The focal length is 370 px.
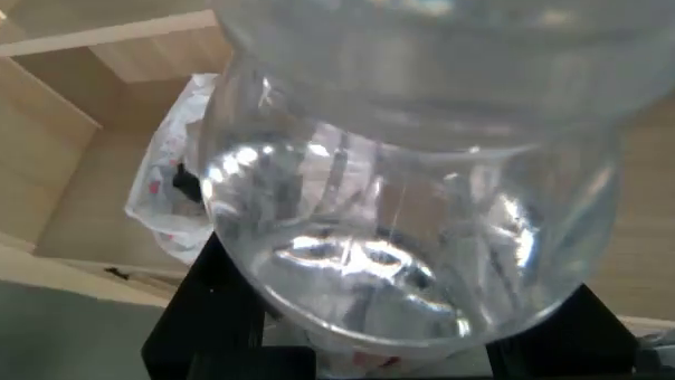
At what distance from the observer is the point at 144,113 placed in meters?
0.801

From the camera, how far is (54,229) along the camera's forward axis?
0.709 meters

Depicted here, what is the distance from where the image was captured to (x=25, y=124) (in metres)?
0.709

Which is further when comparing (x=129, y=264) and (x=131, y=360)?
(x=131, y=360)

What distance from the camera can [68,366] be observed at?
3.967ft

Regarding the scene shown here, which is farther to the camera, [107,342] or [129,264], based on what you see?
[107,342]

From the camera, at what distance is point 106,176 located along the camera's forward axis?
0.741 m

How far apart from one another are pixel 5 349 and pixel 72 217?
3.364 ft

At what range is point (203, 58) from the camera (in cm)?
67.3

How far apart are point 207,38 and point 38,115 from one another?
0.408m

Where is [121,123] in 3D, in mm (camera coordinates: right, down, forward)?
(-485, -149, 806)

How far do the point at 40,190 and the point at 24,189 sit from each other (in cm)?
3.0

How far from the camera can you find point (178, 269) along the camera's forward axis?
1.973 ft

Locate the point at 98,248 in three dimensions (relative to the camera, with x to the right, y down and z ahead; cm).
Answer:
(-44.0, 10.8, 66.1)

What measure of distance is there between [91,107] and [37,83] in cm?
11.4

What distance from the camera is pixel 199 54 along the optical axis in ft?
2.174
